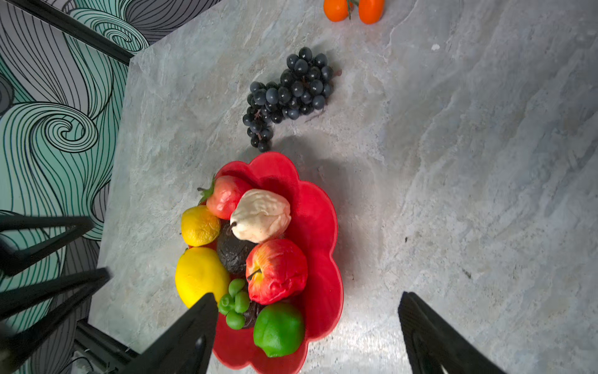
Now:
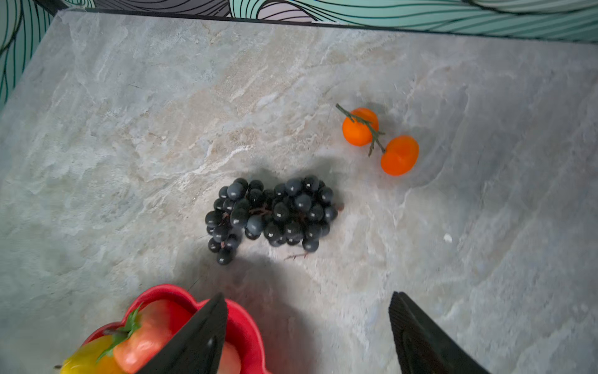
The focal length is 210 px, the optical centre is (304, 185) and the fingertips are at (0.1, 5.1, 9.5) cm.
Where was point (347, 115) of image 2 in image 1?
out of view
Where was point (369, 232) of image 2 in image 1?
[366, 79]
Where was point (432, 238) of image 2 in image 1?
[421, 54]
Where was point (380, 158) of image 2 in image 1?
[358, 13]
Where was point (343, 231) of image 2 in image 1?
[345, 88]
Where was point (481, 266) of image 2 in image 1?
[472, 52]
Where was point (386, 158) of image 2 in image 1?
[361, 8]
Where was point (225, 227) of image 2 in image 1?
[258, 124]
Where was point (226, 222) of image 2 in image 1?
[258, 120]
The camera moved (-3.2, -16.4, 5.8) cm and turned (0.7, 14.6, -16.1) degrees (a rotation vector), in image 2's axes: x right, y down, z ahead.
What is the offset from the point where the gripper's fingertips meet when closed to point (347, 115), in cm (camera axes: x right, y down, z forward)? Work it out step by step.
Same point in image 1: out of view, so can't triangulate
Estimated depth ≈ 24.2 cm
Right of the camera ≈ 4.9 cm
Down from the camera ≈ -7.4 cm
Offset = (right, down, depth) - fingertips = (4.9, -7.4, 24.2) - (0.1, 5.1, 9.5) = (4.8, -12.5, 14.7) cm
Is that point where the fingertips would close? no
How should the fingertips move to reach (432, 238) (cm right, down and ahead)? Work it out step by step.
Same point in image 1: (421, 54)
Lens distortion: small, but non-square pixels can throw off triangulation
Estimated depth ≈ 23.1 cm
Right of the camera ≈ 14.1 cm
Down from the camera ≈ 5.5 cm
Offset = (right, down, depth) - fingertips = (14.1, 5.5, 23.1) - (0.1, 5.1, 9.5) = (14.0, 0.4, 13.6) cm
Is that point where the fingertips would close? no
